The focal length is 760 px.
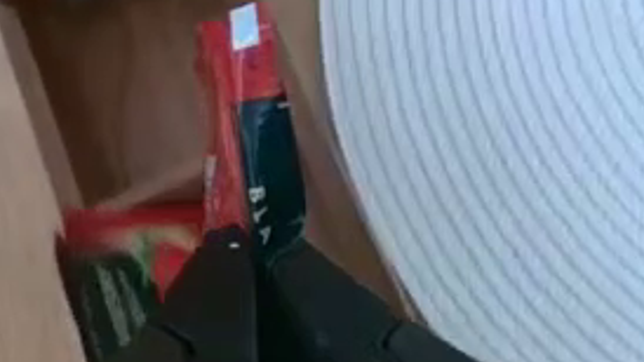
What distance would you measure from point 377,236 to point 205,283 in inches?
6.45

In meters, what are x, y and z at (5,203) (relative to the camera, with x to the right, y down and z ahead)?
(-0.116, 0.009, 0.267)

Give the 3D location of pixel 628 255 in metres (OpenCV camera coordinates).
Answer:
(0.084, 0.020, 0.236)

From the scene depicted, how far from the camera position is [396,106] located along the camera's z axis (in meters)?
0.251

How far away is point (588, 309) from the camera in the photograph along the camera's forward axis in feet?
0.773

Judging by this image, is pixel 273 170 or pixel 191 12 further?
pixel 191 12

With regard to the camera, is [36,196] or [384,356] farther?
[36,196]

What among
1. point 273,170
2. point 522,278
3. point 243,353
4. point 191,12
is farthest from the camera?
point 191,12

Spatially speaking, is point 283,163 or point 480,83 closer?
point 283,163

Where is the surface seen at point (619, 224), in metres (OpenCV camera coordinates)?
(0.082, 0.011, 0.238)

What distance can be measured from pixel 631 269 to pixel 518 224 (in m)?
0.031

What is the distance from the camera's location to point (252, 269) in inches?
3.58

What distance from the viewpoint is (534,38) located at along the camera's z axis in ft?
0.813

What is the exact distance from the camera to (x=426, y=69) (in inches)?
9.90

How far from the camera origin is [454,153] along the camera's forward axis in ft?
0.809

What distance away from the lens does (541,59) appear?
0.247 metres

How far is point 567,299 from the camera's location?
0.237 metres

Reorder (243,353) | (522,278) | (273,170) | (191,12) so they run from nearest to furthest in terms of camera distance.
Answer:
1. (243,353)
2. (273,170)
3. (522,278)
4. (191,12)

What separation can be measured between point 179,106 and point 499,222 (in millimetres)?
109

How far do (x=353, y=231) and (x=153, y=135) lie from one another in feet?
0.248

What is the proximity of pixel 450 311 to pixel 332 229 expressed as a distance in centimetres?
4.2

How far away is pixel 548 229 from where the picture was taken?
9.44 inches

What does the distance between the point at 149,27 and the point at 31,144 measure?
0.203 feet
